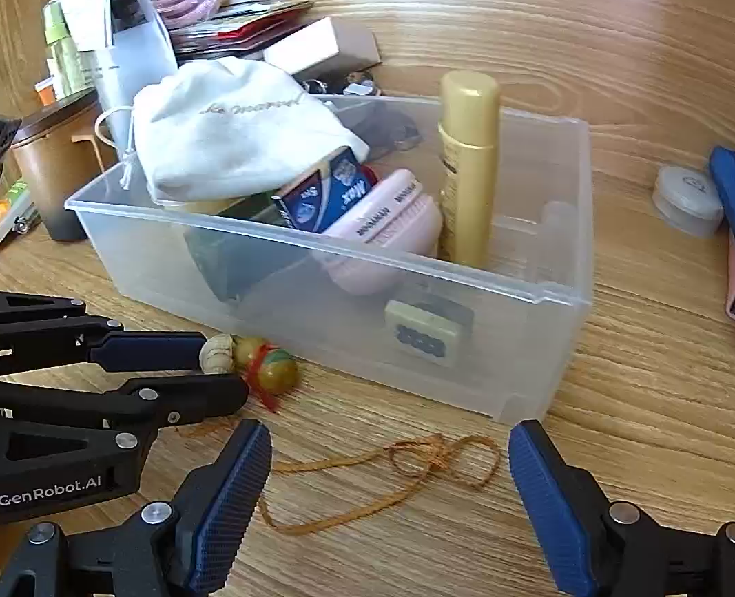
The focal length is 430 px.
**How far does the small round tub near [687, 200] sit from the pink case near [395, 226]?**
0.24 metres

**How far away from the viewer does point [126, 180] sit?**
0.22 metres

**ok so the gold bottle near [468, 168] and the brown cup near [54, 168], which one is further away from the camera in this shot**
the brown cup

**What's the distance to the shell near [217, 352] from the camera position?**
0.18 metres

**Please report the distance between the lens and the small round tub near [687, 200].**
0.24 metres

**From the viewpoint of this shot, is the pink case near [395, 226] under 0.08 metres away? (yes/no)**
no

